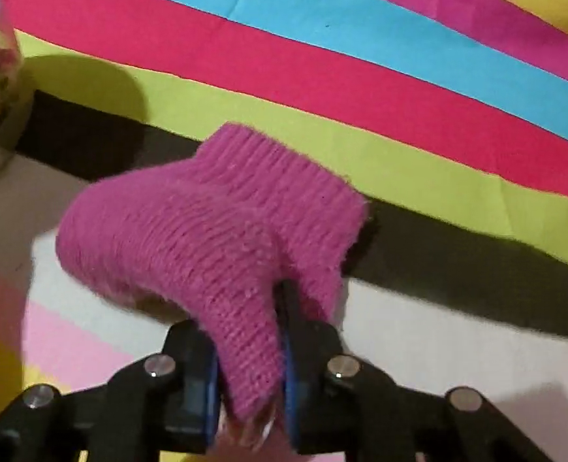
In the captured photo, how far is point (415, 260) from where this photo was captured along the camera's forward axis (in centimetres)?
16.6

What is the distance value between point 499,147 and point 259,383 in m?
0.203

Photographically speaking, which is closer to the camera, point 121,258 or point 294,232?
point 121,258

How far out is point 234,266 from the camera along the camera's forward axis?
0.102 m

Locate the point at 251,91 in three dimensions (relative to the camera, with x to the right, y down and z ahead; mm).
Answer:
(-18, -78, 217)

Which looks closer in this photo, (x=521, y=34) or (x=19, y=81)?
(x=19, y=81)

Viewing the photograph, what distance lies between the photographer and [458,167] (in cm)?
19.9

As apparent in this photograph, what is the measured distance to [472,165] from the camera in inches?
7.96

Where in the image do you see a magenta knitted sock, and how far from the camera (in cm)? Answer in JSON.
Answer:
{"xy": [210, 234], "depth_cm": 10.8}

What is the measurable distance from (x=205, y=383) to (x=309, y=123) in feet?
0.512

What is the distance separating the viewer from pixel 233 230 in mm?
111

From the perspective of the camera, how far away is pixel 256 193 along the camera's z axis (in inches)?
5.19

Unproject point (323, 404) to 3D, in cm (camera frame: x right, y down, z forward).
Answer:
(0.8, 3.4, 7.4)

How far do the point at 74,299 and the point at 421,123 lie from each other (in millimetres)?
197

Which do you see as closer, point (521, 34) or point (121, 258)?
point (121, 258)

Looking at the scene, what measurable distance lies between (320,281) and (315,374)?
0.055 meters

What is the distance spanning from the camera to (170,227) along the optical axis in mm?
106

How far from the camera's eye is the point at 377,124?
210 millimetres
